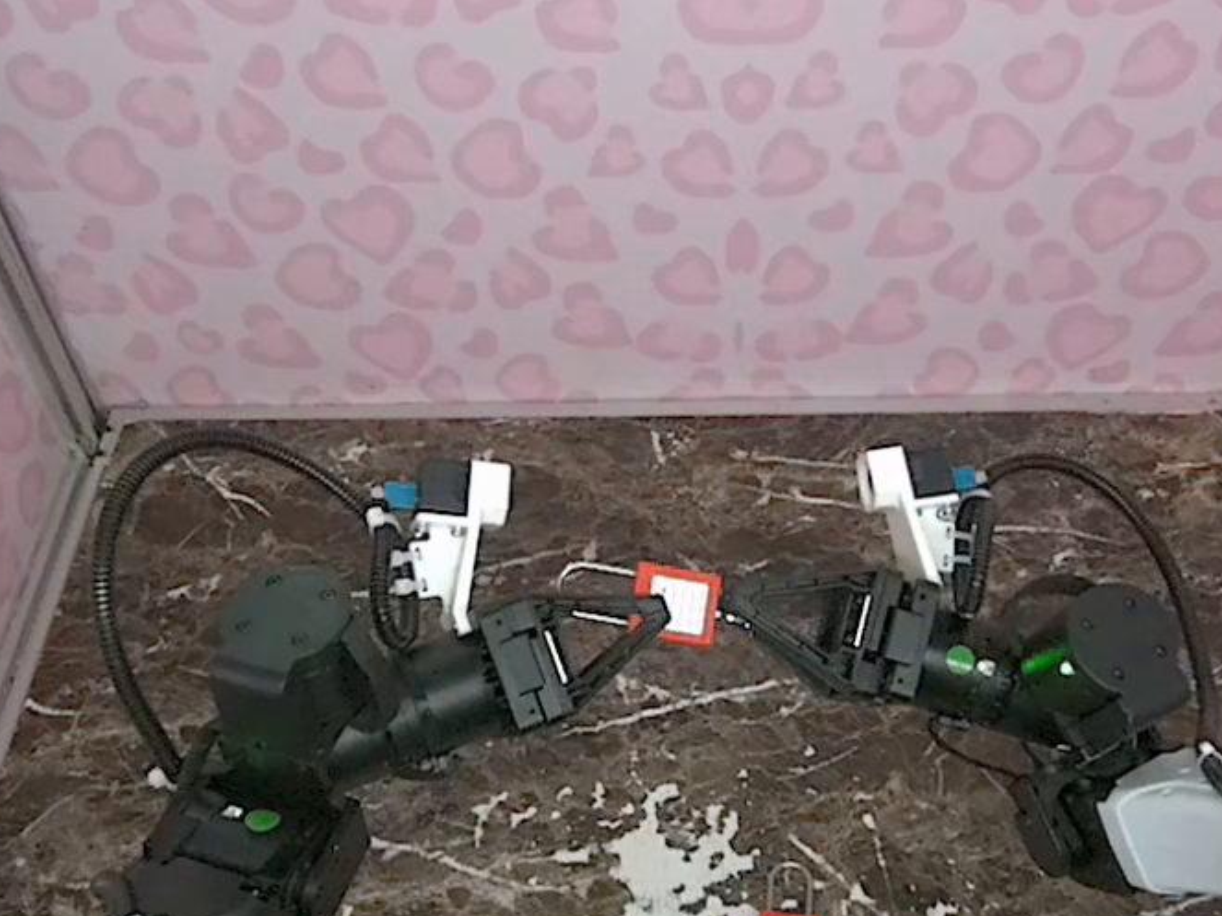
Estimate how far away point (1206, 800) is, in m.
0.636
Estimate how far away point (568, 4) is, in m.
0.982
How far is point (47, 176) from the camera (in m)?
1.079
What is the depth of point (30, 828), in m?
0.979
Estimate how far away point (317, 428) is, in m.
1.226
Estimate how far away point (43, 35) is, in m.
0.989
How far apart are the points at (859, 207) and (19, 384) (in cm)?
72.5
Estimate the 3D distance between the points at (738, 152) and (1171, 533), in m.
0.473
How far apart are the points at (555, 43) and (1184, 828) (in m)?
0.690
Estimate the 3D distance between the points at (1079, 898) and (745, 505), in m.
0.412
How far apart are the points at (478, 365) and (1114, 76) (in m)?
0.575
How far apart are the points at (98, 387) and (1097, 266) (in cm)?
88.4
